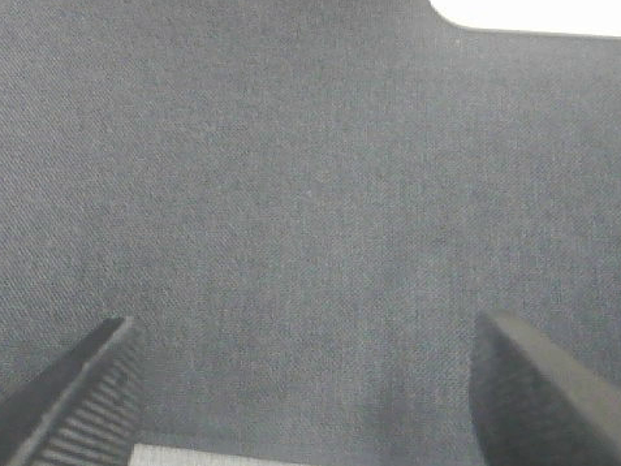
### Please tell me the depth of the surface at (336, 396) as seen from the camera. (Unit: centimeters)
Roughly 32.1 centimeters from the viewpoint.

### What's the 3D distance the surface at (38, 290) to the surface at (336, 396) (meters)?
0.163 meters

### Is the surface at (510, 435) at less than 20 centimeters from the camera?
Yes

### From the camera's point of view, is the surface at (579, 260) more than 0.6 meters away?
No

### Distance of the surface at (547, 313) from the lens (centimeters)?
It's about 33.4 centimeters away.

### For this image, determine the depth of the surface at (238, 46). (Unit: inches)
15.5 inches from the camera.

